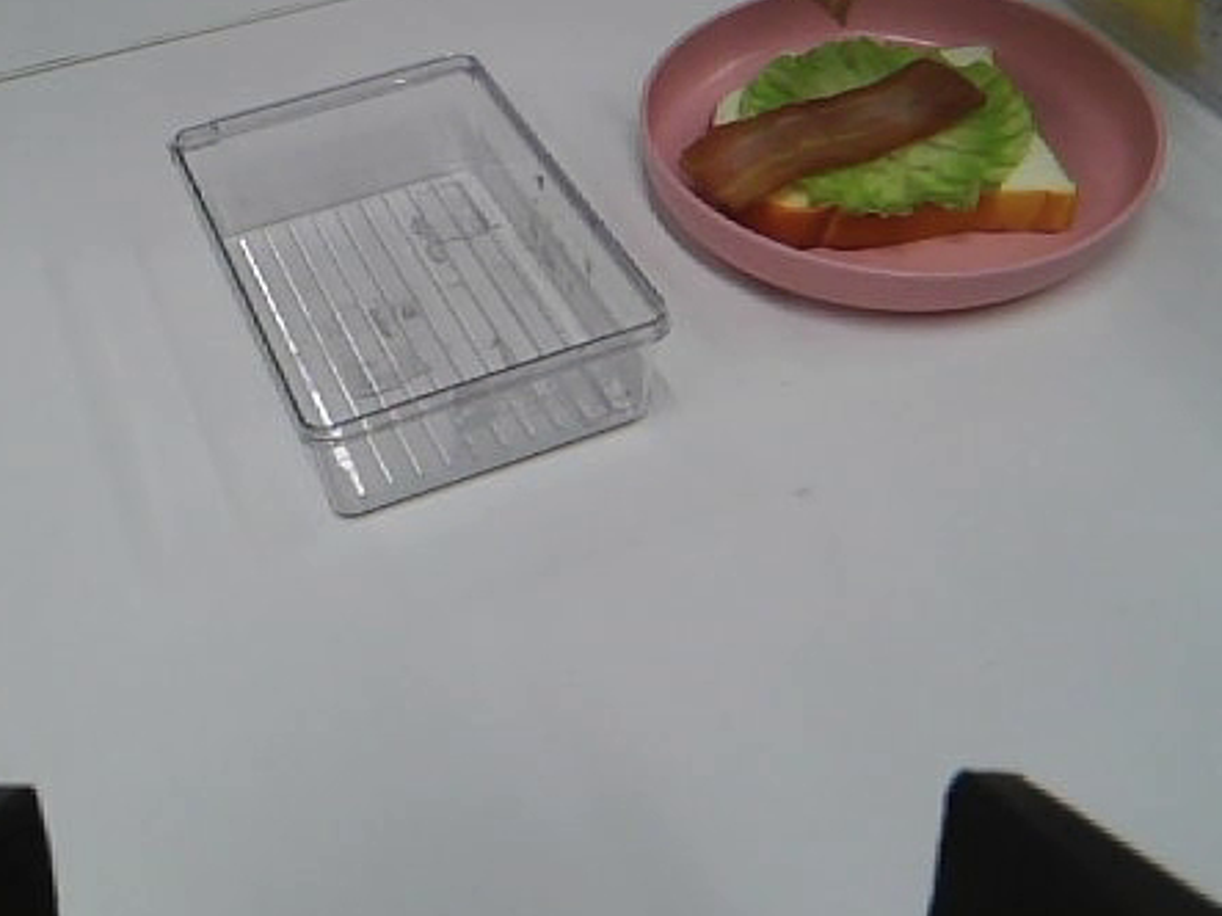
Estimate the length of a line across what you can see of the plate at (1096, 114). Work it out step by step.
Physical size ≈ 20.3 cm
Opposite edges: (644, 146), (1162, 146)
Apparent size = 1162 - 644 = 518 px
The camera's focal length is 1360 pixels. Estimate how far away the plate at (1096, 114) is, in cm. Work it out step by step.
Depth = focal length * physical size / apparent size = 1360 * 20.3 / 518 = 53.3 cm
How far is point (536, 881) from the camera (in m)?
0.38
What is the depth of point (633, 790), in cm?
39.8
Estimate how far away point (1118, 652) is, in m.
0.42
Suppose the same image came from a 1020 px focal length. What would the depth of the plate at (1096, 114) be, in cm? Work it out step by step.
Depth = focal length * physical size / apparent size = 1020 * 20.3 / 518 = 40.0 cm
